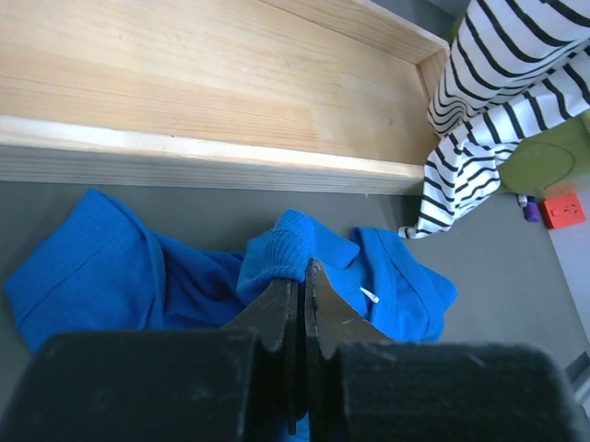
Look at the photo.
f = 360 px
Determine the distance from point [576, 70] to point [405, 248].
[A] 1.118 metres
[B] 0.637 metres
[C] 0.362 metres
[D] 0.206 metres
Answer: [D] 0.206 metres
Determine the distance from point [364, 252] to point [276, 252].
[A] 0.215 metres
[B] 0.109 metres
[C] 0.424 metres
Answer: [A] 0.215 metres
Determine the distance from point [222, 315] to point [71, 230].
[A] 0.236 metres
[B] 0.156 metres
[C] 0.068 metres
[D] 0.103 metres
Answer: [D] 0.103 metres
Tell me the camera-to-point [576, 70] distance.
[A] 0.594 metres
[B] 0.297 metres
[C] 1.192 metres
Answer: [B] 0.297 metres
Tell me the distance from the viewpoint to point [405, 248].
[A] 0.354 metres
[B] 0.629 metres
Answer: [A] 0.354 metres
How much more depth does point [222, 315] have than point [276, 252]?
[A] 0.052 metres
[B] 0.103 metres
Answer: [B] 0.103 metres
